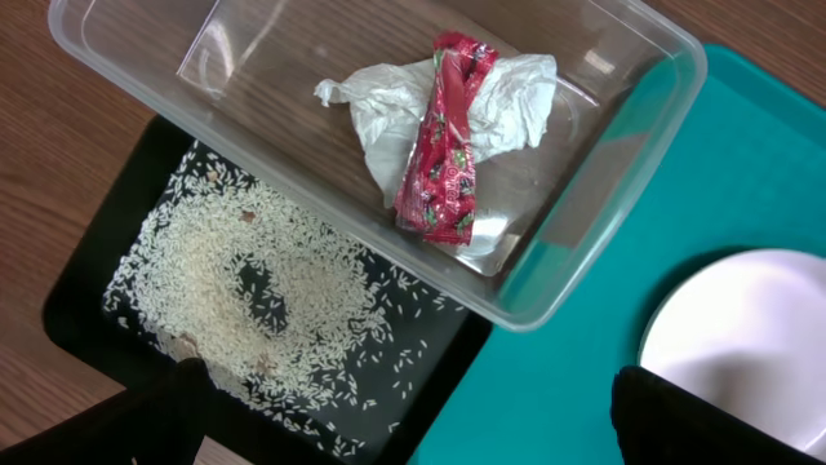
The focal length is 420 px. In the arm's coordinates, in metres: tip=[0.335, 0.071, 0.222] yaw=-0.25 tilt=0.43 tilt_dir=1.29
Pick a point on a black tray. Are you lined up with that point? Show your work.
Black tray: at (90, 297)
Spot straight below the gripper: (409, 271)
Offset right in the picture ≈ -0.238 m
Offset up in the picture ≈ -0.022 m
Picture right, in the arm's axes = (cos(yaw), sin(yaw)) = (cos(-0.25), sin(-0.25)) = (0.969, -0.247)
Picture up, in the arm's axes = (-sin(yaw), cos(yaw)) = (0.247, 0.969)
Move = offset right · picture right + offset up · picture up = -0.238 · (0.969, -0.247) + (-0.022) · (0.247, 0.969) = (-0.236, 0.037) m
Target = tip + move = (0.335, 0.071) + (-0.236, 0.037) = (0.099, 0.108) m
Length of the move = √((-0.236)² + 0.037²) = 0.239 m
Lined up (within 0.02 m)? 0.239 ≥ 0.02, so no
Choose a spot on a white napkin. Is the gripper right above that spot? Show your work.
White napkin: at (376, 109)
Spot straight below the gripper: (409, 271)
Offset right in the picture ≈ -0.021 m
Offset up in the picture ≈ 0.108 m
Picture right, in the arm's axes = (cos(yaw), sin(yaw)) = (cos(-0.25), sin(-0.25)) = (0.969, -0.247)
Picture up, in the arm's axes = (-sin(yaw), cos(yaw)) = (0.247, 0.969)
Move = offset right · picture right + offset up · picture up = -0.021 · (0.969, -0.247) + 0.108 · (0.247, 0.969) = (0.006, 0.110) m
Target = tip + move = (0.335, 0.071) + (0.006, 0.110) = (0.341, 0.181) m
Length of the move = √(0.006² + 0.110²) = 0.110 m
Lined up (within 0.02 m)? 0.110 ≥ 0.02, so no
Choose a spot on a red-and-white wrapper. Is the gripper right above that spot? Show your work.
Red-and-white wrapper: at (445, 144)
Spot straight below the gripper: (409, 271)
Offset right in the picture ≈ 0.023 m
Offset up in the picture ≈ 0.085 m
Picture right, in the arm's axes = (cos(yaw), sin(yaw)) = (cos(-0.25), sin(-0.25)) = (0.969, -0.247)
Picture up, in the arm's axes = (-sin(yaw), cos(yaw)) = (0.247, 0.969)
Move = offset right · picture right + offset up · picture up = 0.023 · (0.969, -0.247) + 0.085 · (0.247, 0.969) = (0.043, 0.077) m
Target = tip + move = (0.335, 0.071) + (0.043, 0.077) = (0.378, 0.148) m
Length of the move = √(0.043² + 0.077²) = 0.088 m
Lined up (within 0.02 m)? 0.088 ≥ 0.02, so no
